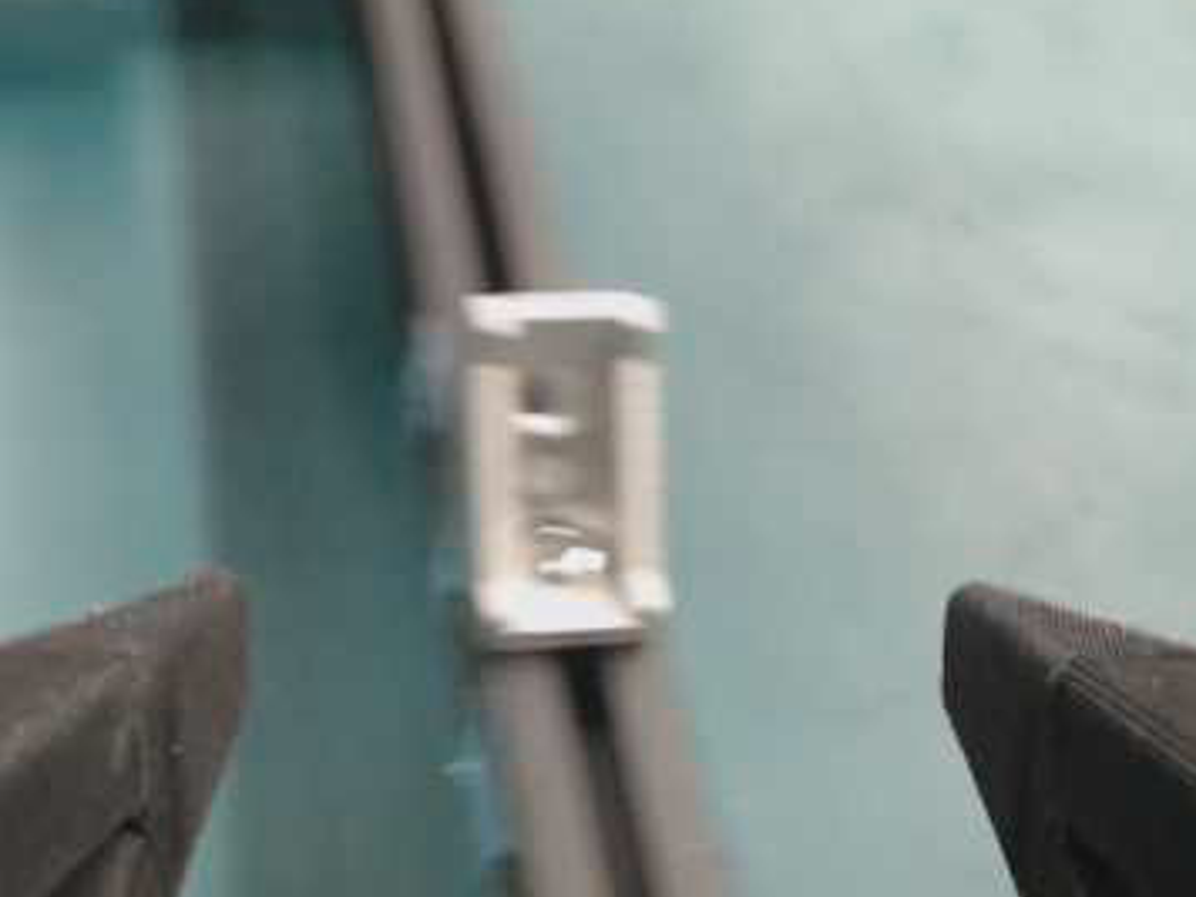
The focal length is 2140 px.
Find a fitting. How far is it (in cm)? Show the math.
Pixel: (562, 461)
Edges: (562, 290), (570, 643)
Apparent size = √((570 − 562)² + (643 − 290)²) = 353 px
Physical size ≈ 3.8 cm
Distance from the camera = focal length × physical size ÷ apparent size = 2140 × 3.8 ÷ 353 = 23.0 cm
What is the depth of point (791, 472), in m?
0.311
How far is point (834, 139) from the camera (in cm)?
37.3
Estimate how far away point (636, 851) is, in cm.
21.7
